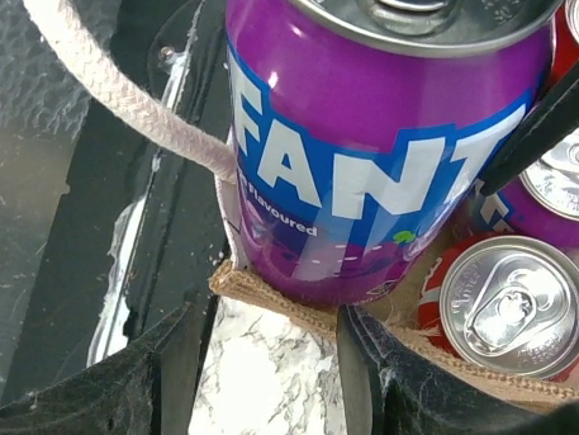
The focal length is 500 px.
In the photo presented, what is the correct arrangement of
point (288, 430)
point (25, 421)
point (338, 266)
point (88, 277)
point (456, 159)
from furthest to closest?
point (88, 277) → point (288, 430) → point (338, 266) → point (456, 159) → point (25, 421)

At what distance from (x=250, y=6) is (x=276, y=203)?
44mm

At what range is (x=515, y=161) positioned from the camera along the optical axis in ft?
0.335

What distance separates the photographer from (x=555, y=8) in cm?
8.5

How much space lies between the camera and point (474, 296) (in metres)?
0.183

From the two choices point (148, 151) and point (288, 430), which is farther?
point (148, 151)

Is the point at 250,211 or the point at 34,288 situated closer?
the point at 250,211

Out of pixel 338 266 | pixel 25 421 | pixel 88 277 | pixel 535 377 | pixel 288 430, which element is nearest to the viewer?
pixel 25 421

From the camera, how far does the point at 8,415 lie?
7.1 cm

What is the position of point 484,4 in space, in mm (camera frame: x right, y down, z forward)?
(32, -35, 84)

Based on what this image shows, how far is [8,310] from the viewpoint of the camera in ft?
1.081

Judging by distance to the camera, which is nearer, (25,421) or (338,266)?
(25,421)

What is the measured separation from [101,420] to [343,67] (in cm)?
6.5

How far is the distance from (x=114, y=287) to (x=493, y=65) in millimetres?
292

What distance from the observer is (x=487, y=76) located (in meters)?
0.082

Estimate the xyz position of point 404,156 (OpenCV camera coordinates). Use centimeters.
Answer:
(2.1, -1.1, 9.0)

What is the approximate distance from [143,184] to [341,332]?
240 mm

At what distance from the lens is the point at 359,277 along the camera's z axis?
13.9cm

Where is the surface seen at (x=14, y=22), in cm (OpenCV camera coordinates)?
(-21.2, -15.0, 39.2)

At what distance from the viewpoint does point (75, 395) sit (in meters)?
0.081

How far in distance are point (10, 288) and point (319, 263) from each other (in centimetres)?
28.3

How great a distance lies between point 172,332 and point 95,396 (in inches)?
1.42

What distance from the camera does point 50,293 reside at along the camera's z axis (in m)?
0.328
